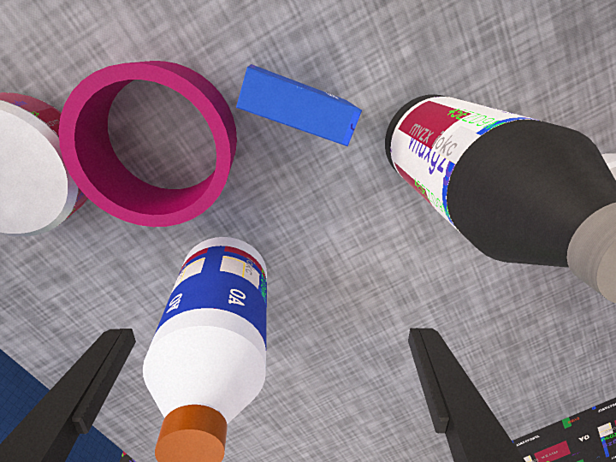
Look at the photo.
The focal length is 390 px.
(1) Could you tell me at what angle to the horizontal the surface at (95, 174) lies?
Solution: about 90 deg
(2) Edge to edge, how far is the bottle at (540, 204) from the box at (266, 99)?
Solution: about 3.5 cm
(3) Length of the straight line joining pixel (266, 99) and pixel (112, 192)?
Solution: about 11.0 cm
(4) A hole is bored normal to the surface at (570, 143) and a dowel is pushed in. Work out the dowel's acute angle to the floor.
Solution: about 26 deg
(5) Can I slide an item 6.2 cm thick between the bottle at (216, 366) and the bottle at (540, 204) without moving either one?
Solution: yep
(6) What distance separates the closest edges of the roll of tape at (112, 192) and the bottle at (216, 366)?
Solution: about 3.5 cm
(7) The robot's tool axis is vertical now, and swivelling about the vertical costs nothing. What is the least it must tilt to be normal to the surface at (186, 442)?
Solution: about 0 deg
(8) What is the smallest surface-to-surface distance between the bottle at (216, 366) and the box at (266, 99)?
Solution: about 10.0 cm
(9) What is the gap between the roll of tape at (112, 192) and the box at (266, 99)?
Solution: about 1.0 cm
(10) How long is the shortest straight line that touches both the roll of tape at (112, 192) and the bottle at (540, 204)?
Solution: about 10.3 cm
